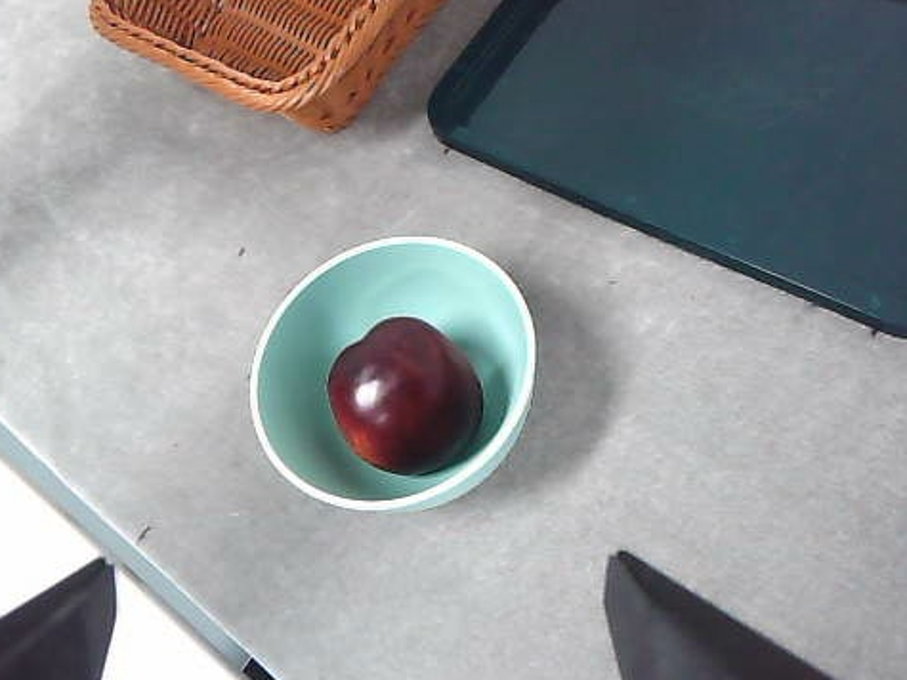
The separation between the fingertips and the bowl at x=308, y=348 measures 26.8 centimeters.
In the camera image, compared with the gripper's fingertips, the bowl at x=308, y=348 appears higher.
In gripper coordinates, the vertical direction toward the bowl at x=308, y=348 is down.
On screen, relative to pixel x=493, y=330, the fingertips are lower.
